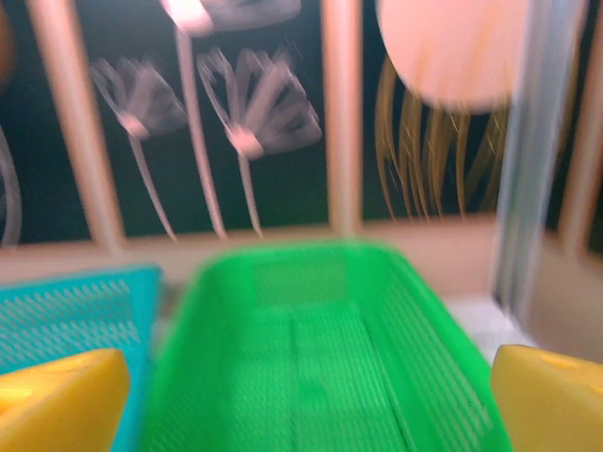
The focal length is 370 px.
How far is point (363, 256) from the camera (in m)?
0.523
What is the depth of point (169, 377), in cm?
30.1
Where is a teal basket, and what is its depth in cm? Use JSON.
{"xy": [59, 317], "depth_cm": 45.9}
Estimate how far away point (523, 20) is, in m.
0.467
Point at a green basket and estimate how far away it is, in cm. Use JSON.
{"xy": [313, 347], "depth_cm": 46.3}
